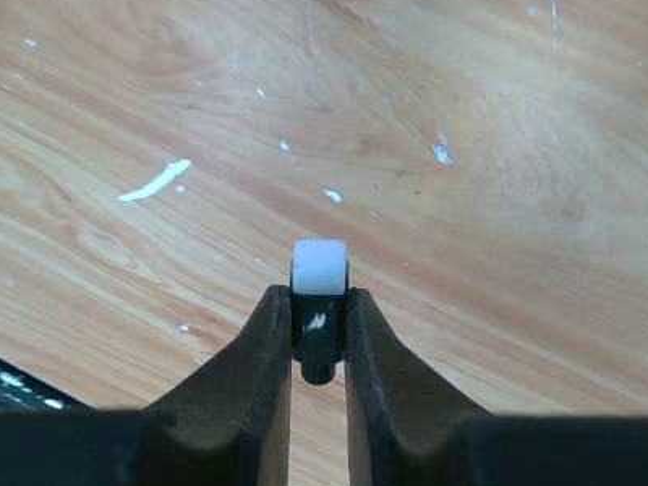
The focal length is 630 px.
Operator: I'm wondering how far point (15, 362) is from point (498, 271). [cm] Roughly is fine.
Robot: 21 centimetres
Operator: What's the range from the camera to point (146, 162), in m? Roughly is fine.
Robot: 0.25 metres
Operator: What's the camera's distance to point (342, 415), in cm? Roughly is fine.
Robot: 26 centimetres
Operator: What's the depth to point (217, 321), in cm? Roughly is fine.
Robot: 26 centimetres
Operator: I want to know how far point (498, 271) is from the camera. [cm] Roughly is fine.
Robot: 23 centimetres
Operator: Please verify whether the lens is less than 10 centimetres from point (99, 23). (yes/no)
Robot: no
